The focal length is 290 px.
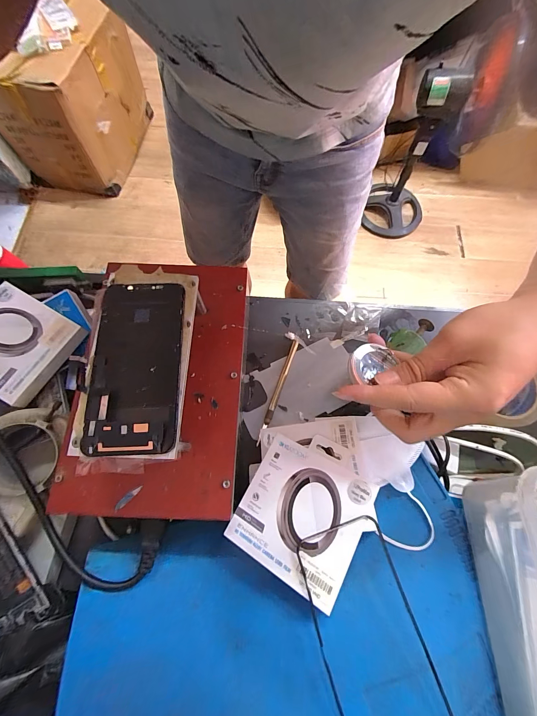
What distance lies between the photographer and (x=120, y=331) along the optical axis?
0.812 ft

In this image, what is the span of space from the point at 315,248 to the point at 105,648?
2.056 feet

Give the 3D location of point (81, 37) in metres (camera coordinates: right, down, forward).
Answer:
(-0.714, -1.225, 1.118)

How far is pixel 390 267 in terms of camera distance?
1.426 metres

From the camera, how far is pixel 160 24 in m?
0.224

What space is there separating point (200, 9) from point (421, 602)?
1.584 ft

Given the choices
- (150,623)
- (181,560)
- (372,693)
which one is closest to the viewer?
(372,693)

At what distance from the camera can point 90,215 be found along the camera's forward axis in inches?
55.52

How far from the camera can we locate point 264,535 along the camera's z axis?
0.850 ft

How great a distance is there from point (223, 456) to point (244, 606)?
0.133 meters

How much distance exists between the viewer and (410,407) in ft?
0.707

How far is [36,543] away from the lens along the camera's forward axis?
0.291 m

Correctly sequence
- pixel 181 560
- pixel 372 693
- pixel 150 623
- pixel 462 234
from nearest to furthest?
pixel 372 693 < pixel 150 623 < pixel 181 560 < pixel 462 234

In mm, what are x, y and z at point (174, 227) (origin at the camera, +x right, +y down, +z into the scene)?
(-456, -631, 1412)

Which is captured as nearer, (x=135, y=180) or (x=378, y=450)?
(x=378, y=450)

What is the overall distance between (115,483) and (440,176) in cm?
196.7

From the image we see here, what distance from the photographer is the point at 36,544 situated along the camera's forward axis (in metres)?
0.291

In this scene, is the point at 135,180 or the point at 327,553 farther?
the point at 135,180

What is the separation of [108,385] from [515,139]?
206.1cm

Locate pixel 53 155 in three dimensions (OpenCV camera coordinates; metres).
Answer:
(-0.937, -0.884, 1.275)

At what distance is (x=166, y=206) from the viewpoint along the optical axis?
1.425 meters

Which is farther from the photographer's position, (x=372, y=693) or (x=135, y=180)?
(x=135, y=180)

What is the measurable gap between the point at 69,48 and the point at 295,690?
6.056ft
